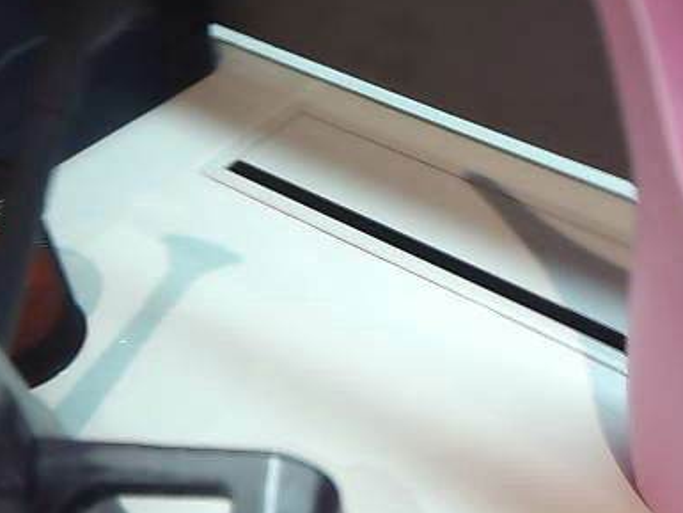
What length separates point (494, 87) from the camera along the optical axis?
1.913 ft

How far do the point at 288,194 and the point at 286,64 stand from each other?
6.73 inches

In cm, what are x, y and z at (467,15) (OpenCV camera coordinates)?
(8.6, -16.4, 55.9)

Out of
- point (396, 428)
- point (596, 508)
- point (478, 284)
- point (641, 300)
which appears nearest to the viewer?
point (641, 300)

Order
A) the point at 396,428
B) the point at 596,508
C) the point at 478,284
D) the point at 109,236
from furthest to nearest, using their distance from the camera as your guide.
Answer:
1. the point at 109,236
2. the point at 478,284
3. the point at 396,428
4. the point at 596,508

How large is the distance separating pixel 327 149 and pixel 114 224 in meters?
0.16

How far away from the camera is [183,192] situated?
1.934ft

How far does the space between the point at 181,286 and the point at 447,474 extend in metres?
0.21

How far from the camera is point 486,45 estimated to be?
0.56 meters

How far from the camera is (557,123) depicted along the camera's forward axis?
56.7 cm

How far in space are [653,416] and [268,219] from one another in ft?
1.01

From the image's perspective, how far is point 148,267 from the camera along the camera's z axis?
21.04 inches

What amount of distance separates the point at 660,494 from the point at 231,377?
0.787 feet

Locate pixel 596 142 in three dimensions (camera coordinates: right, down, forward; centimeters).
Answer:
(17.9, -8.0, 55.8)

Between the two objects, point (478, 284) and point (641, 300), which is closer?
point (641, 300)

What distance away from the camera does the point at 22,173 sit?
1.118 ft

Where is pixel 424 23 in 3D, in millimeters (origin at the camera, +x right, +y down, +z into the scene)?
(60, -165, 585)

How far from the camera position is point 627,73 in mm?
290

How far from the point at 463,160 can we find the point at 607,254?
137 millimetres

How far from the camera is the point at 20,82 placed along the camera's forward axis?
0.56 metres

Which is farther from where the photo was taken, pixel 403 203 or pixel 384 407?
pixel 403 203

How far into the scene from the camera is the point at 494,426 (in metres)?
0.43

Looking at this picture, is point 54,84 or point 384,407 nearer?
point 54,84
